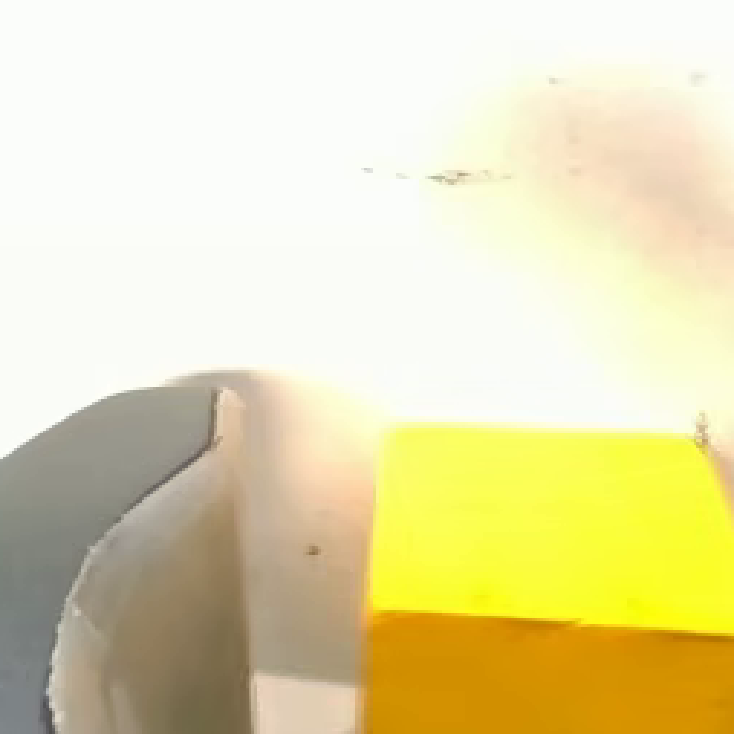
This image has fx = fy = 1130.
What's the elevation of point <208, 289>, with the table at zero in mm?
0 mm
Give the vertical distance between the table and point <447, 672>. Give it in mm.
43 mm
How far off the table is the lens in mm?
132 mm
